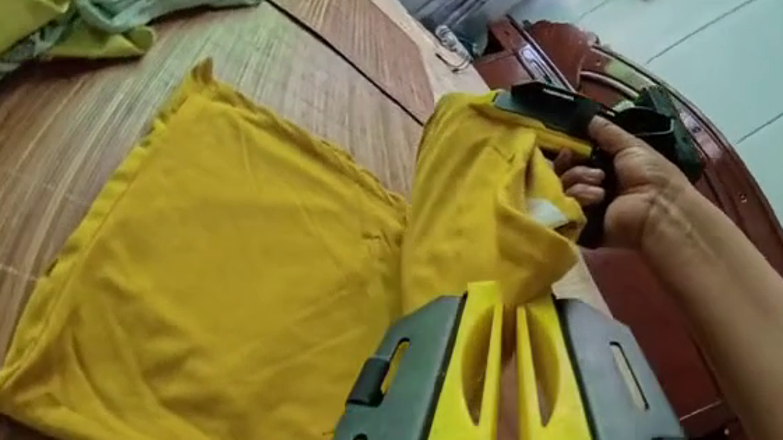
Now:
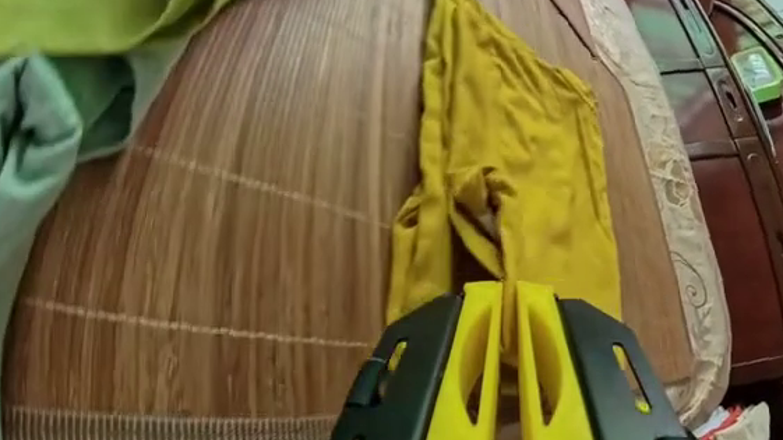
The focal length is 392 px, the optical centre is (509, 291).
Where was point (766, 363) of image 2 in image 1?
[700, 416]
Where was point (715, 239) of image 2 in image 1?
[608, 300]
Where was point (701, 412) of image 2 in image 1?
out of view
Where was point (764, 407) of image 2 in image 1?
out of view
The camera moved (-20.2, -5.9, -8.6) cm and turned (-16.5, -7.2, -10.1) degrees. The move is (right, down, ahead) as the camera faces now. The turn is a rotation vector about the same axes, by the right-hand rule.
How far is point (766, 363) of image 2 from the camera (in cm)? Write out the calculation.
Match in image 1: (700, 416)
Lens distortion: too large to triangulate
Depth by eye ≈ 99.2 cm
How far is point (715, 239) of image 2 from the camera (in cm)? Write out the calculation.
Match in image 1: (608, 300)
Lens distortion: too large to triangulate
Depth by eye ≈ 111.5 cm
